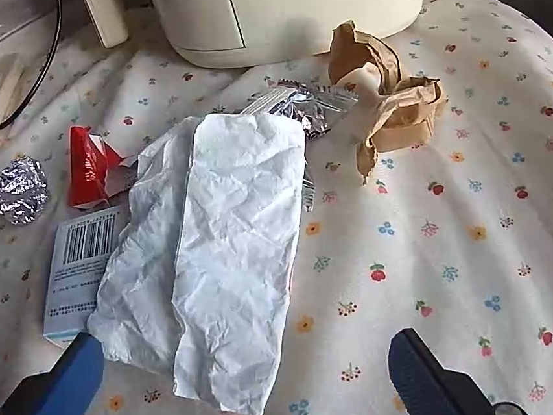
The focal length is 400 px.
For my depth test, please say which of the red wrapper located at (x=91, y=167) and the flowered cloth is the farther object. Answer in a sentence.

The red wrapper lies farther out.

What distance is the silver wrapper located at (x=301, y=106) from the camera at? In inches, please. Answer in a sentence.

I'd estimate 7.7 inches.

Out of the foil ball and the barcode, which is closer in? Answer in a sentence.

The barcode is nearer.

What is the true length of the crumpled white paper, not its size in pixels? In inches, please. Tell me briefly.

About 4.3 inches, I think.

